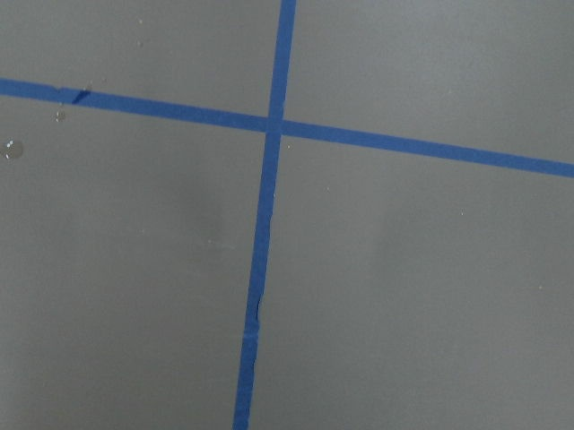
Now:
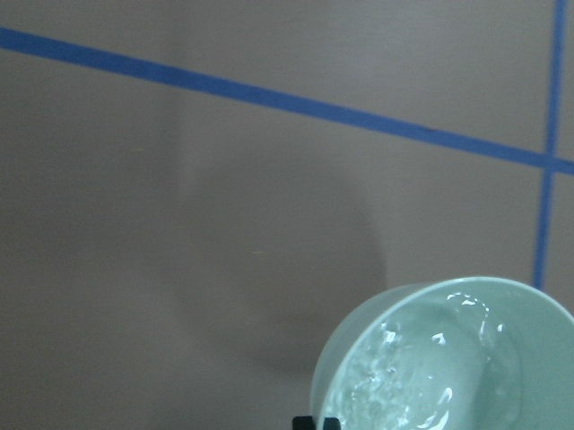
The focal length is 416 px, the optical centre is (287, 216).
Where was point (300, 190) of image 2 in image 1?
out of view
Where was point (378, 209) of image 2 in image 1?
out of view
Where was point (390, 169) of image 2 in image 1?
out of view
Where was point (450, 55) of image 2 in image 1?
out of view
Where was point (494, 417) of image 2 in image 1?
out of view
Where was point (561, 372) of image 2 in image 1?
out of view
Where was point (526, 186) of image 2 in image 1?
out of view
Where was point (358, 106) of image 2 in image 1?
out of view
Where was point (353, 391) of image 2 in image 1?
out of view
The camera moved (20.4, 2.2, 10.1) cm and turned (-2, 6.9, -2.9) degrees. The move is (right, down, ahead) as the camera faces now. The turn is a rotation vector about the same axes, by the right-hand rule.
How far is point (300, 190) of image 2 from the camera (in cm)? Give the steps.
In image 1: out of view, so can't triangulate
Estimated depth: about 24.0 cm
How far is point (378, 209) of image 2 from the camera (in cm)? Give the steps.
In image 1: out of view, so can't triangulate
Estimated depth: about 25.4 cm
